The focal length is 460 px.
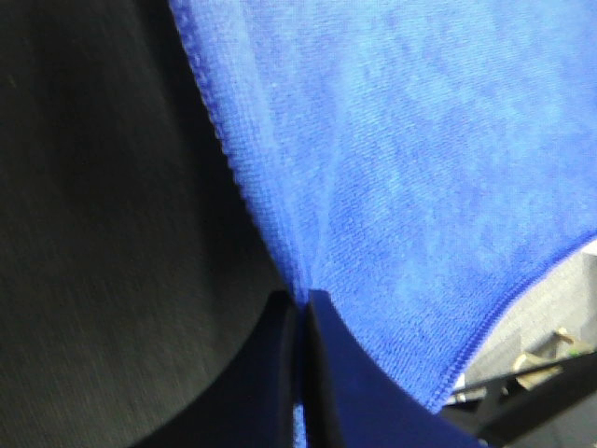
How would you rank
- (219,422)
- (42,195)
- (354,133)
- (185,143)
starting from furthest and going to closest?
(354,133), (185,143), (42,195), (219,422)

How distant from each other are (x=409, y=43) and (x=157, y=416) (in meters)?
0.176

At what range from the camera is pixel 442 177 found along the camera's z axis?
21.4 centimetres

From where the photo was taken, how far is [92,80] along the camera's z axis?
139 mm

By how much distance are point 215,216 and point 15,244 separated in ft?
0.204

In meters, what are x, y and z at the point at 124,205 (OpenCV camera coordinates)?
(-0.056, 0.001, 0.150)

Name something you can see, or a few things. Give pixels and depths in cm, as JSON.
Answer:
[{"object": "towel", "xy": [420, 168], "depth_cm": 20.6}]

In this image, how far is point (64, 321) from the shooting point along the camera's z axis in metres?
0.145

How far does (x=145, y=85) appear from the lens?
0.147 metres

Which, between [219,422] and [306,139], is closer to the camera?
[219,422]

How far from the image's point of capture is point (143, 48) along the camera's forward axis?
14.5 centimetres

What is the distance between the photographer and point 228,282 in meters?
0.176

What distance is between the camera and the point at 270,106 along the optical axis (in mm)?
161

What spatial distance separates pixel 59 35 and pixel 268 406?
118 mm

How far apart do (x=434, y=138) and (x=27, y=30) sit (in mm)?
160

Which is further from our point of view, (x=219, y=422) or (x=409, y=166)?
(x=409, y=166)

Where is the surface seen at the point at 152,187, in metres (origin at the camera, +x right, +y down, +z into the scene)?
(-0.048, -0.005, 0.154)

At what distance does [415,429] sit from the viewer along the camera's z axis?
6.2 cm
